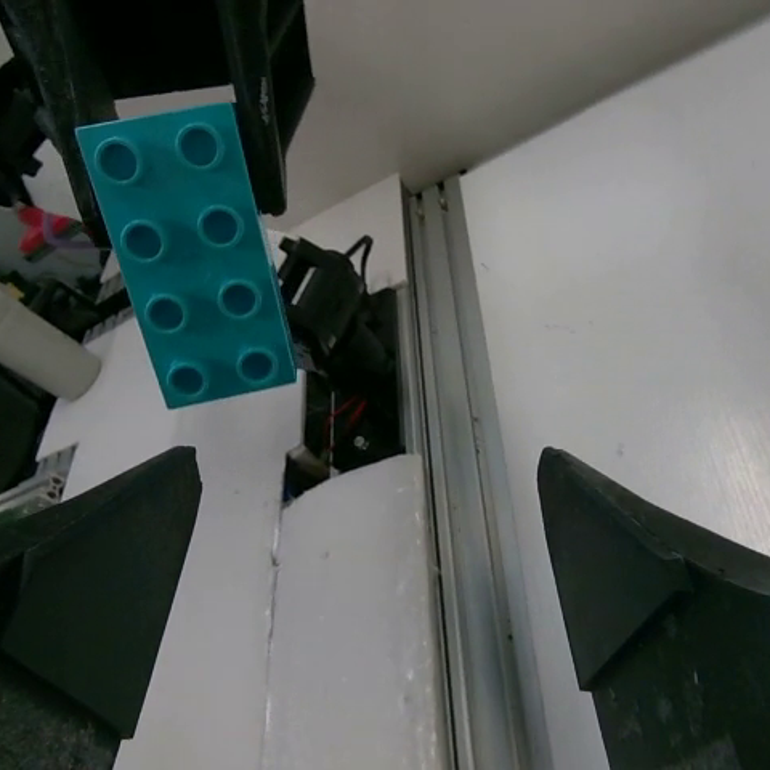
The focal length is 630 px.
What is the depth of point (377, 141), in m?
0.739
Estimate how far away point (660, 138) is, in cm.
57.3
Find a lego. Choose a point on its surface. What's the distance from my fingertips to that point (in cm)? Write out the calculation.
Where the fingertips would meet: pixel (366, 461), depth ≈ 14.9 cm
Lego: pixel (169, 175), depth ≈ 12.5 cm
Ahead = object depth - fingertip depth = 12.5 - 14.9 = -2.4 cm
Right of the fingertips ≈ -3.9 cm
Down from the fingertips ≈ -6.0 cm
Distance = sqrt(ahead^2 + right^2 + down^2) = sqrt((-2.4)^2 + (-3.9)^2 + (-6.0)^2) = 7.5 cm
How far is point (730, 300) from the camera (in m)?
0.449
